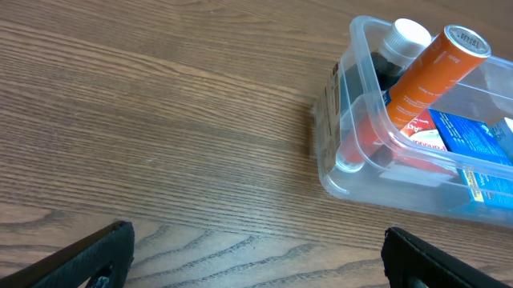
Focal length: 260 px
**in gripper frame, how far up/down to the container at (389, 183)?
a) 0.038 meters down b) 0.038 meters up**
a) 0.038 meters down

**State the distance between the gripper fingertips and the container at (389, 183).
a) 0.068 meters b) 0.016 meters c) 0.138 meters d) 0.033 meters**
c) 0.138 meters

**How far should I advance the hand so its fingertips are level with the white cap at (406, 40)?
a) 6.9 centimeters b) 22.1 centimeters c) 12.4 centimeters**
c) 12.4 centimeters

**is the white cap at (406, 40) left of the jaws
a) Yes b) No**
b) No

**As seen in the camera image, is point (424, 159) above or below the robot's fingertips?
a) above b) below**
a) above

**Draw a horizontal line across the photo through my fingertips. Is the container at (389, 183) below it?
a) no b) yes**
a) no

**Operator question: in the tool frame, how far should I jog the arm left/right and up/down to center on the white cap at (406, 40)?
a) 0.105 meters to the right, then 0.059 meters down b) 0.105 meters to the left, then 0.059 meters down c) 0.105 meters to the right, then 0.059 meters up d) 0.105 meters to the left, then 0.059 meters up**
c) 0.105 meters to the right, then 0.059 meters up

